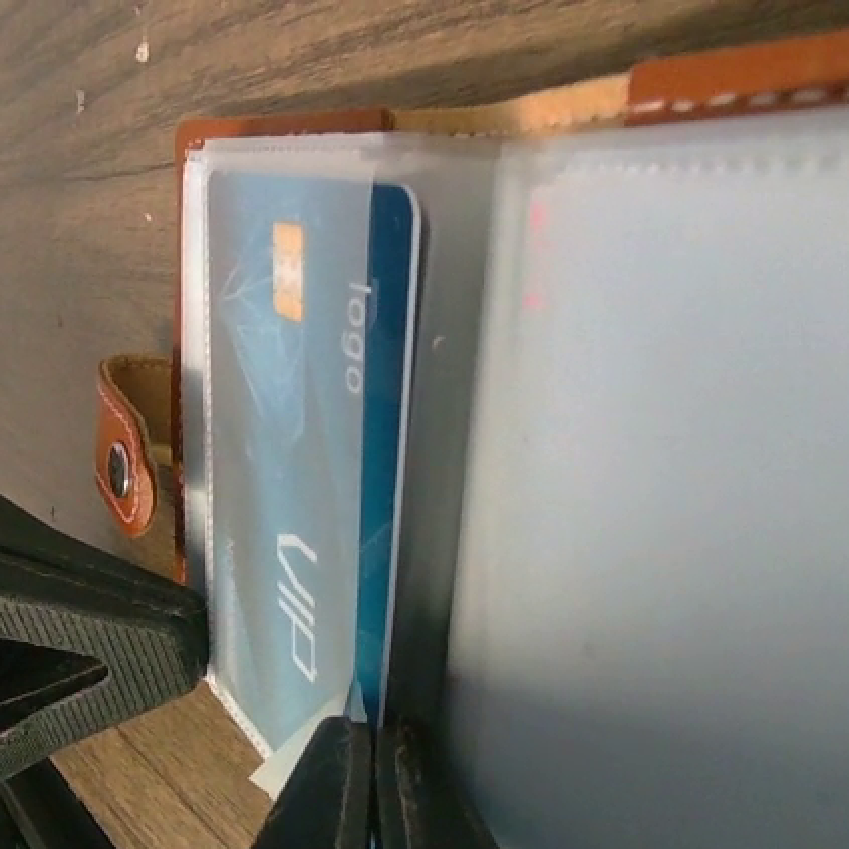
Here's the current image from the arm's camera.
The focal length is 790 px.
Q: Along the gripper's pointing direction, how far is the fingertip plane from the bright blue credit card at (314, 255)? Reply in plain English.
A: Along the tool axis, the bright blue credit card sits beyond the tool tip by 0.9 inches.
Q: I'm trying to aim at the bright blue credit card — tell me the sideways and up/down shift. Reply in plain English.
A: Before approaching the bright blue credit card, the arm must first move 0.3 inches to the left and 2.2 inches up.
